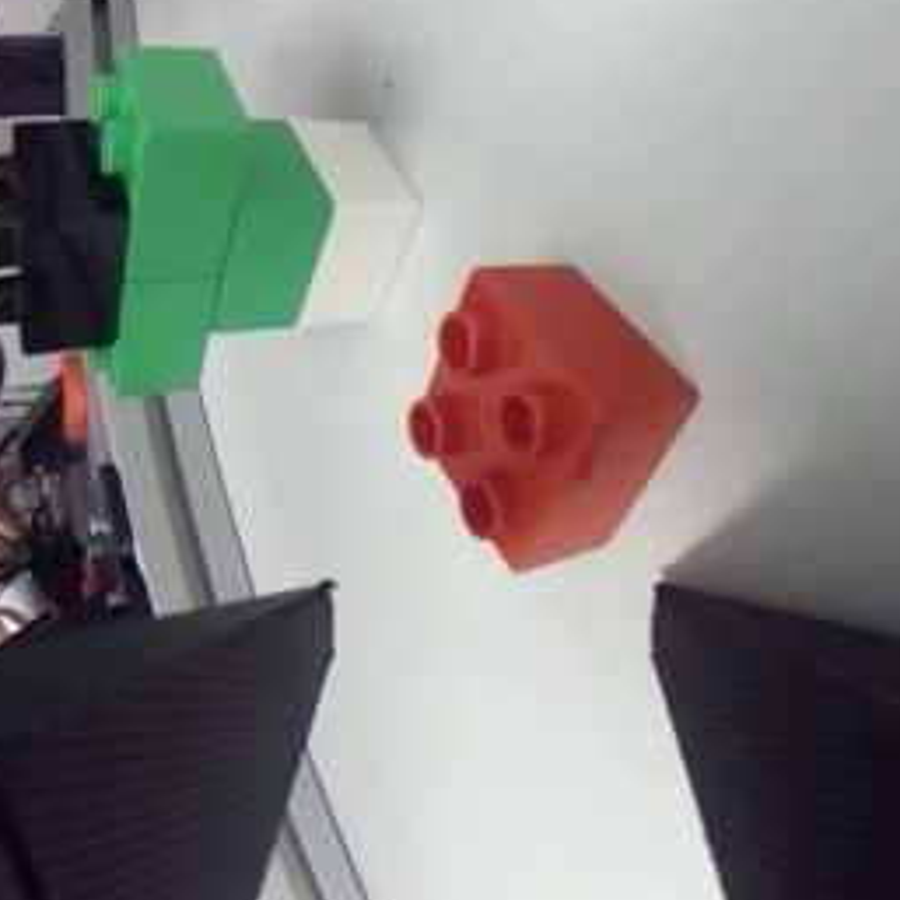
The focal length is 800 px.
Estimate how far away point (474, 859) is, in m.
0.173
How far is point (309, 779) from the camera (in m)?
0.250
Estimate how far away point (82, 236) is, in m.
0.117
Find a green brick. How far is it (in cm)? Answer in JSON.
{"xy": [281, 222], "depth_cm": 13.9}
